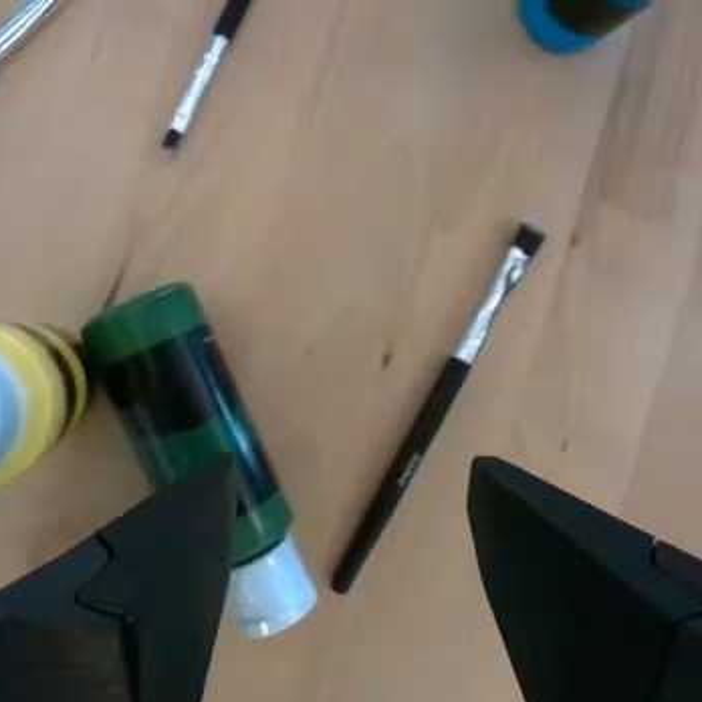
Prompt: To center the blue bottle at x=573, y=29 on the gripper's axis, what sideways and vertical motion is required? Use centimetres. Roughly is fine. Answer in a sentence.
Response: Move 8 cm to the right and 9 cm up.

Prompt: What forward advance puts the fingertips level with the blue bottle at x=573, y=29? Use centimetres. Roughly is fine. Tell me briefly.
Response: About 13 cm, forward only.

